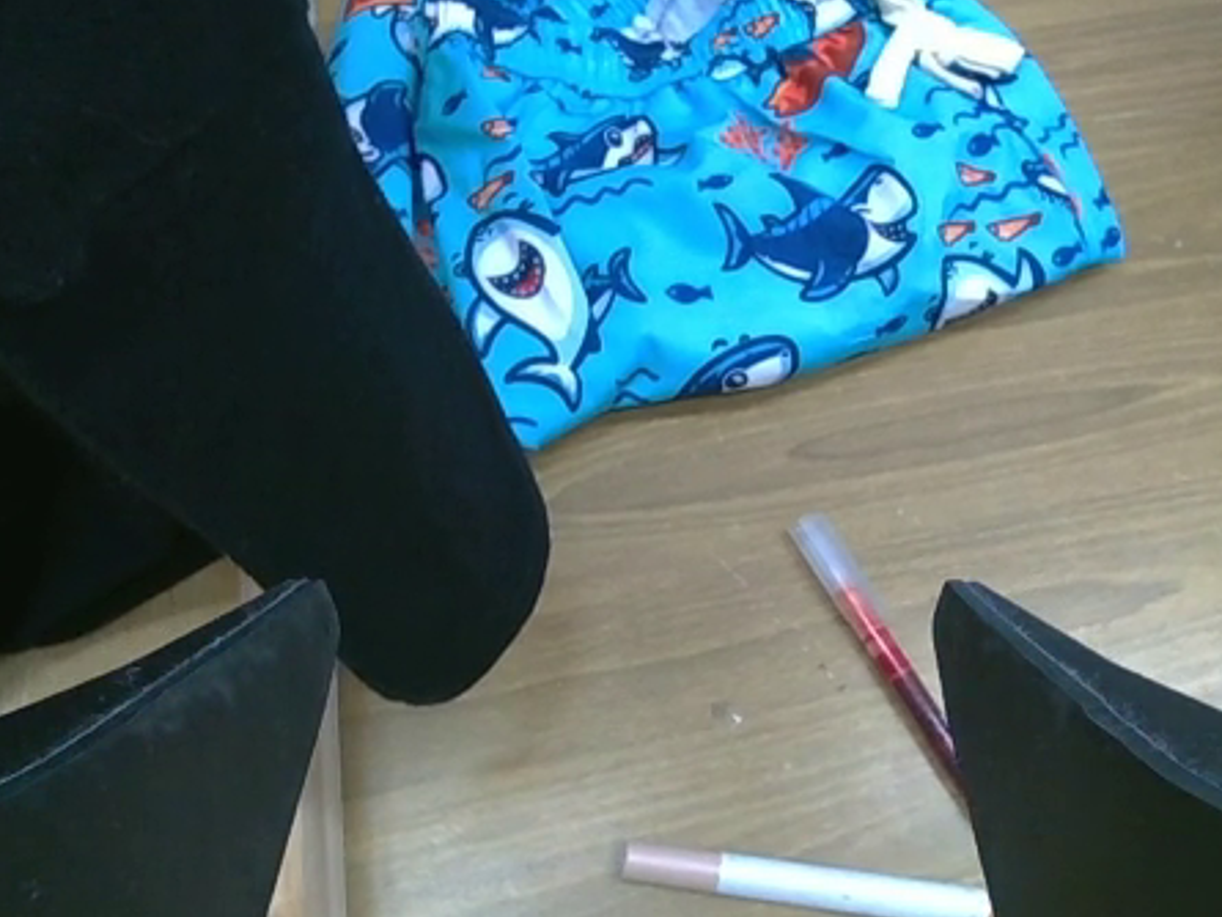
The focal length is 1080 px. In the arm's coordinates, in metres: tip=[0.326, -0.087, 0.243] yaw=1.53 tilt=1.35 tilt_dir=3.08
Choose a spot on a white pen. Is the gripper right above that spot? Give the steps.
White pen: pixel (698, 871)
Spot straight below the gripper: (621, 846)
Offset right in the picture ~ 0.025 m
Offset up in the picture ~ -0.008 m
Picture right, in the arm's axes = (cos(yaw), sin(yaw)) = (cos(1.53), sin(1.53)) = (0.041, 0.999)
Picture up, in the arm's axes = (-sin(yaw), cos(yaw)) = (-0.999, 0.041)
Move = offset right * picture right + offset up * picture up = 0.025 * (0.041, 0.999) + (-0.008) * (-0.999, 0.041) = (0.009, 0.025) m
Goal = tip + move = (0.326, -0.087) + (0.009, 0.025) = (0.335, -0.062) m
Length of the move = sqrt(0.009**2 + 0.025**2) = 0.027 m
Lined up (within 0.02 m)? 0.027 >= 0.02, so no
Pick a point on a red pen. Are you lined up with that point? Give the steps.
Red pen: pixel (814, 536)
Spot straight below the gripper: (621, 846)
Offset right in the picture ~ 0.069 m
Offset up in the picture ~ 0.107 m
Picture right, in the arm's axes = (cos(yaw), sin(yaw)) = (cos(1.53), sin(1.53)) = (0.041, 0.999)
Picture up, in the arm's axes = (-sin(yaw), cos(yaw)) = (-0.999, 0.041)
Move = offset right * picture right + offset up * picture up = 0.069 * (0.041, 0.999) + 0.107 * (-0.999, 0.041) = (-0.104, 0.073) m
Goal = tip + move = (0.326, -0.087) + (-0.104, 0.073) = (0.222, -0.014) m
Length of the move = sqrt((-0.104)**2 + 0.073**2) = 0.127 m
Lined up (within 0.02 m)? 0.127 >= 0.02, so no
